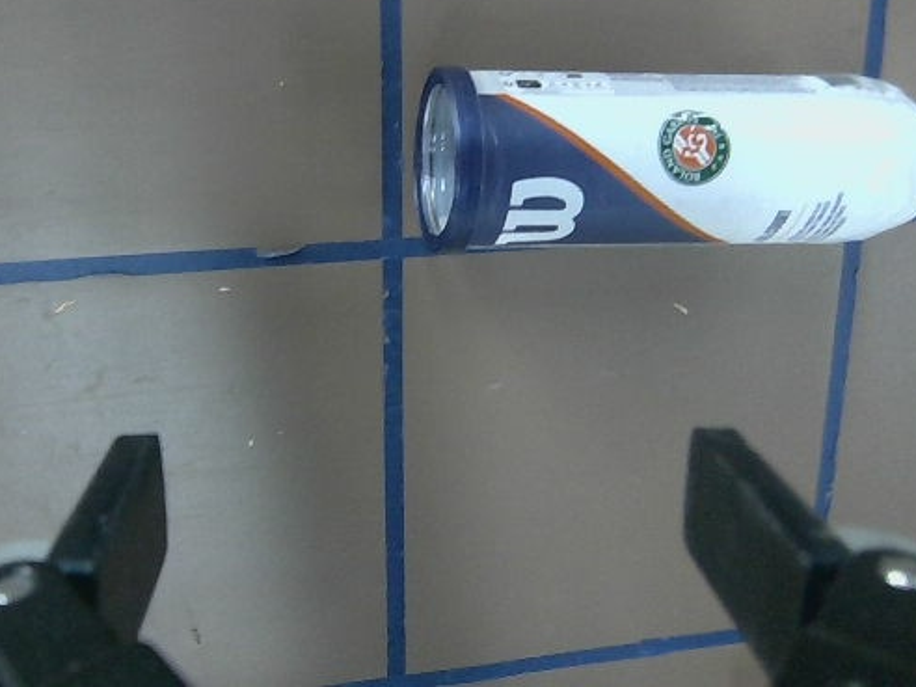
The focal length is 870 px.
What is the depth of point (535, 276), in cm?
42.0
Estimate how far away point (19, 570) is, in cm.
10.2
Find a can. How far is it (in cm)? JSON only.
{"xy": [529, 157], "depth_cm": 33.0}
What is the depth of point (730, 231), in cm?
36.0
